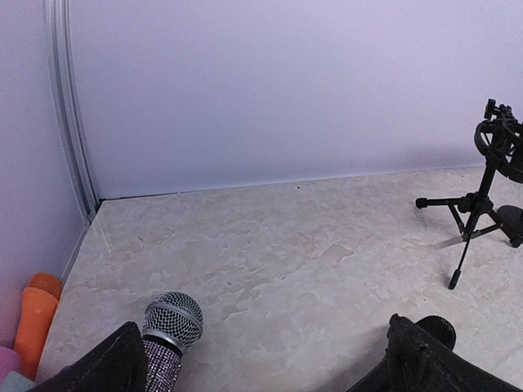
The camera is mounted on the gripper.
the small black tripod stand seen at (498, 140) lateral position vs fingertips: right 217 mm
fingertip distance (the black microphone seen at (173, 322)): 133 mm
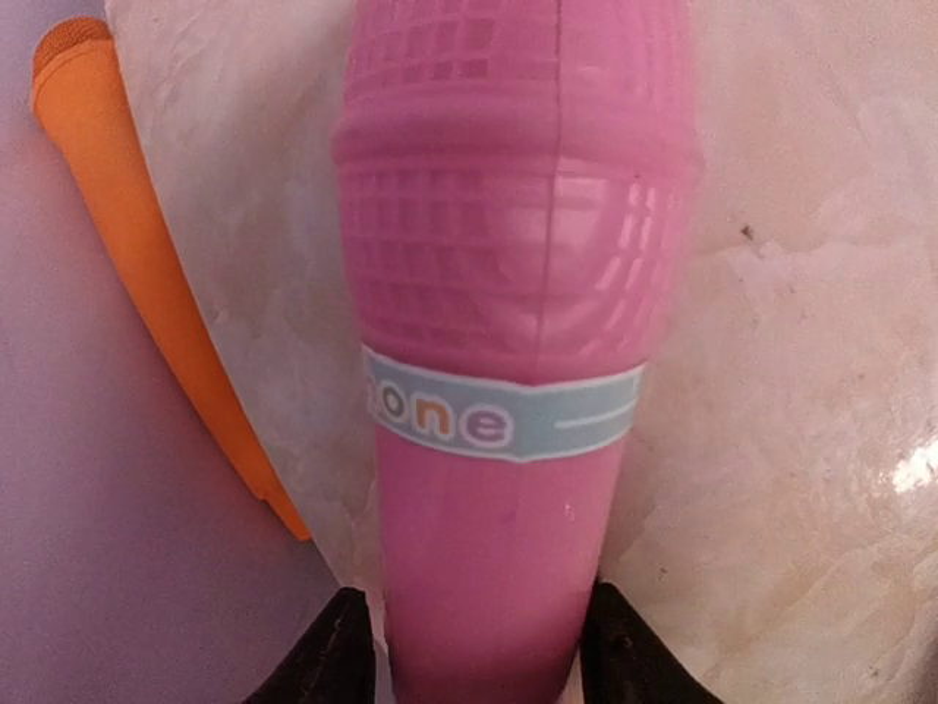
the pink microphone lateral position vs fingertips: right 4 mm
